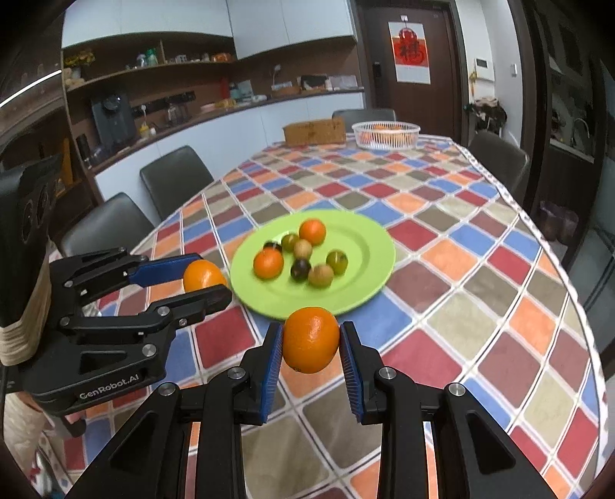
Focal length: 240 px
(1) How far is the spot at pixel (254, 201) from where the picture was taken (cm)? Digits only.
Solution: 52.7
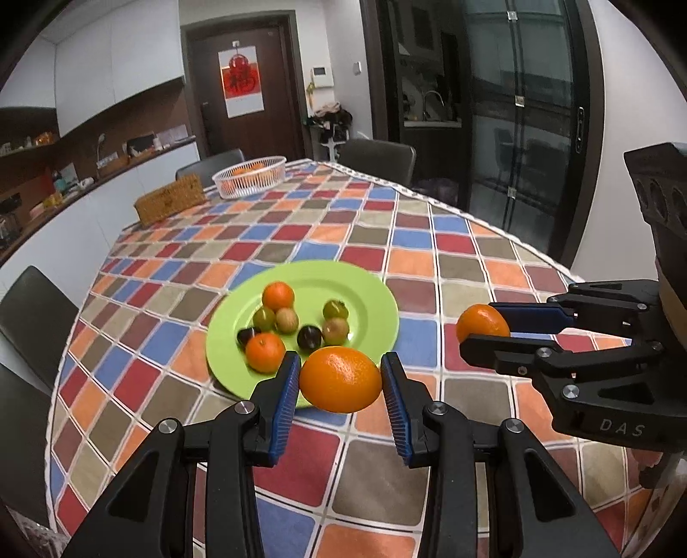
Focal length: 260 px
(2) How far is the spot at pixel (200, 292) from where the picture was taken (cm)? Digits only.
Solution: 38.0
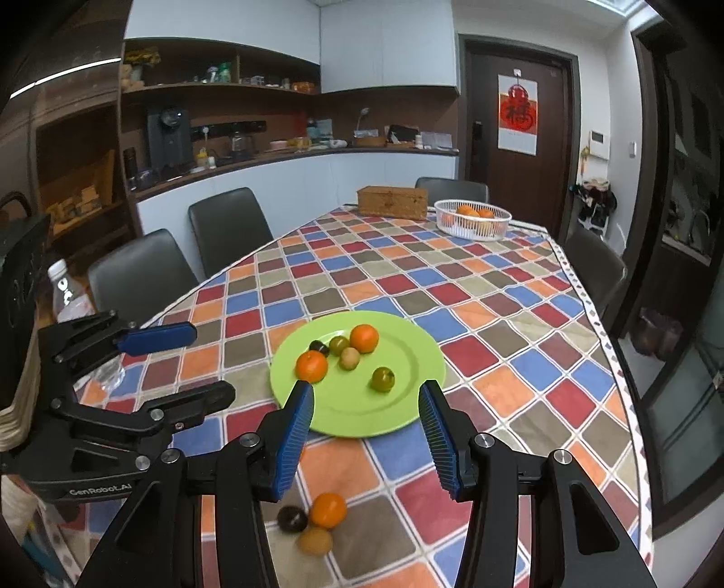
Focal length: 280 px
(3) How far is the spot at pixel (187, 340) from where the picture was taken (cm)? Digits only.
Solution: 16.6
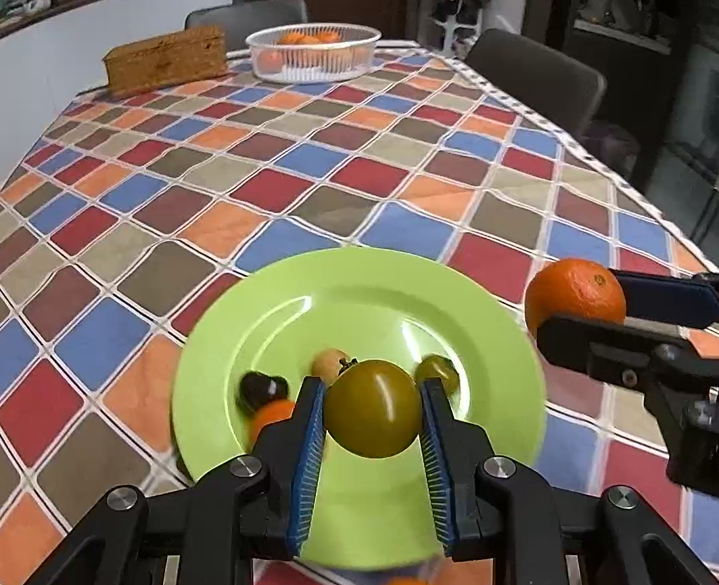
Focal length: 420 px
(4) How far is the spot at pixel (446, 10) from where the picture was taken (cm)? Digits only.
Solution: 169.1
